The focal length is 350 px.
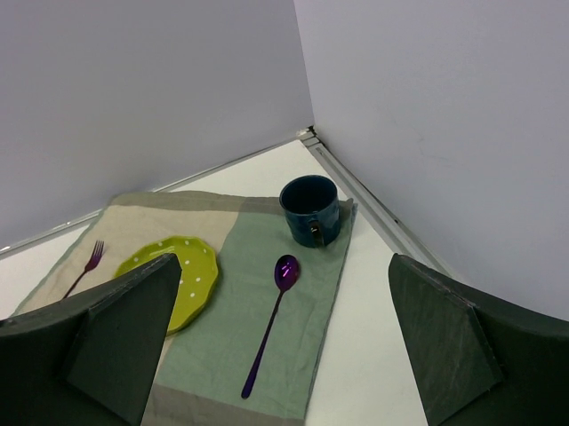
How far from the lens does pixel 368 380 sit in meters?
0.41

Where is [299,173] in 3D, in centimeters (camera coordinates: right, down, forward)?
(3.6, -7.7, 71.3)

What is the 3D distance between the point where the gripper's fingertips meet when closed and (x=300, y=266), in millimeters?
397

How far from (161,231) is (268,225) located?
0.21 metres

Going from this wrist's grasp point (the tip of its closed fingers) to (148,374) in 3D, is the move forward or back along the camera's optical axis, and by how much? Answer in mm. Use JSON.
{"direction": "back", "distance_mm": 32}

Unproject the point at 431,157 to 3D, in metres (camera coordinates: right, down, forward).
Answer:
(0.196, -0.071, 0.455)

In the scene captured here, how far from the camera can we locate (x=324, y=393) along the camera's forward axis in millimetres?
408

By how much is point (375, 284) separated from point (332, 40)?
0.40m

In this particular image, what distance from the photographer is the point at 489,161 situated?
0.36m

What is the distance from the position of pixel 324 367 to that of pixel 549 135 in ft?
1.11

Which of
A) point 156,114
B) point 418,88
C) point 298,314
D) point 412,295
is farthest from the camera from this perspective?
point 156,114

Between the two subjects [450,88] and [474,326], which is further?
[450,88]

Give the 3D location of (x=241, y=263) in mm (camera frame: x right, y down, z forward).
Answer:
(-65, 84, 569)

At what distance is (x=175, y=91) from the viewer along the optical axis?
0.68 meters

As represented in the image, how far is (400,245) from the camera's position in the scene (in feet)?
1.78

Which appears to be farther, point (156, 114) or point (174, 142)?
point (174, 142)

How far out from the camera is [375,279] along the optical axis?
50.1 cm

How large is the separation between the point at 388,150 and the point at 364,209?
110 millimetres

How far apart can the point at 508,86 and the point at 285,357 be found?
0.38 meters

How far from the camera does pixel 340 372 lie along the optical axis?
1.383 ft

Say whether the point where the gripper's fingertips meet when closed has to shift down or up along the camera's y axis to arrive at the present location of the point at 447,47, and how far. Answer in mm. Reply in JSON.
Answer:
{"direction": "up", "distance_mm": 188}

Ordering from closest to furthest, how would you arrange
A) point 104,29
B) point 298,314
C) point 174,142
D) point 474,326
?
point 474,326 → point 298,314 → point 104,29 → point 174,142

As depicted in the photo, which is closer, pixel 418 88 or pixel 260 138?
pixel 418 88

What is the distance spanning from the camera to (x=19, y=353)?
6.2 centimetres

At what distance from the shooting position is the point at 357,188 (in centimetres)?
65.4

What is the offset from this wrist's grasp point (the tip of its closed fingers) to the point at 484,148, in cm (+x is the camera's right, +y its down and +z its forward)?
(21.2, -8.7, 21.3)

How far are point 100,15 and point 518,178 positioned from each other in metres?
0.64
